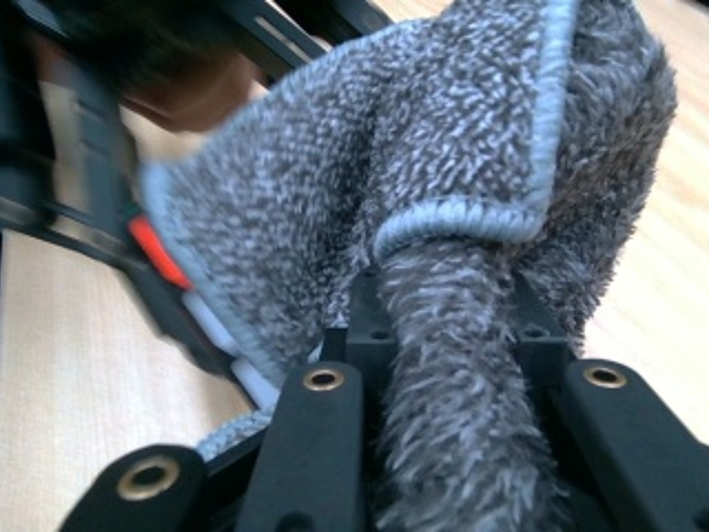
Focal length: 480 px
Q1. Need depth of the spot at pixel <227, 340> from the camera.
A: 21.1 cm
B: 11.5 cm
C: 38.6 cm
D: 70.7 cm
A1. B

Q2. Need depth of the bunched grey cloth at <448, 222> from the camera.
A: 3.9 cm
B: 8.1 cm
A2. B

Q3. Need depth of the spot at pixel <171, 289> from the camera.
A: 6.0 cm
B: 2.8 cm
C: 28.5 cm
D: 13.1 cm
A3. D

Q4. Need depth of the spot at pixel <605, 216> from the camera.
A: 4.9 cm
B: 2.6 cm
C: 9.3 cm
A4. C

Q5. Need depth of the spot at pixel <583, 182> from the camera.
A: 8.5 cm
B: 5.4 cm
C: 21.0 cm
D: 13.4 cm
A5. A

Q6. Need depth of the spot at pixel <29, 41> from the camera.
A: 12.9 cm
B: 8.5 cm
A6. A

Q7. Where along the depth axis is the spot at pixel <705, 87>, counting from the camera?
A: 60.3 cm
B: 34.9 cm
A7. B

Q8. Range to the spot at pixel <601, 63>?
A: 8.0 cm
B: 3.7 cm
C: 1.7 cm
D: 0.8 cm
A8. A

